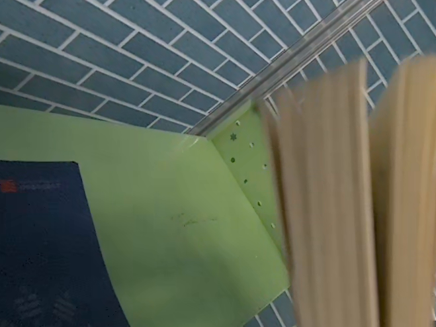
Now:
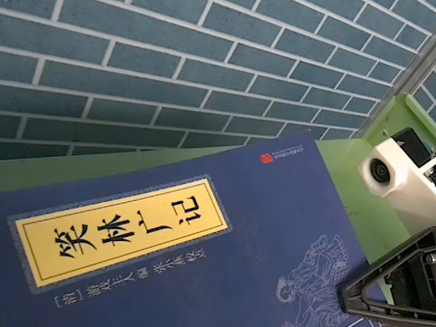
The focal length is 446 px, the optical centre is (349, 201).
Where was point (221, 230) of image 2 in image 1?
moved
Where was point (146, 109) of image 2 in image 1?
out of view
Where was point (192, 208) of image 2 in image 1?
moved
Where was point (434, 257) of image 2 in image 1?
moved
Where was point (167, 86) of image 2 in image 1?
out of view
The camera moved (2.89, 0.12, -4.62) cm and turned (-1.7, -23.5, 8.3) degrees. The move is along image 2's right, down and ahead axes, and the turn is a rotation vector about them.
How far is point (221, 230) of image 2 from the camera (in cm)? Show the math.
Same point in image 1: it moved, so can't triangulate
Estimated depth: about 24.2 cm
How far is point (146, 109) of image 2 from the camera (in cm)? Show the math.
Same point in image 1: out of view, so can't triangulate
Estimated depth: about 62.4 cm
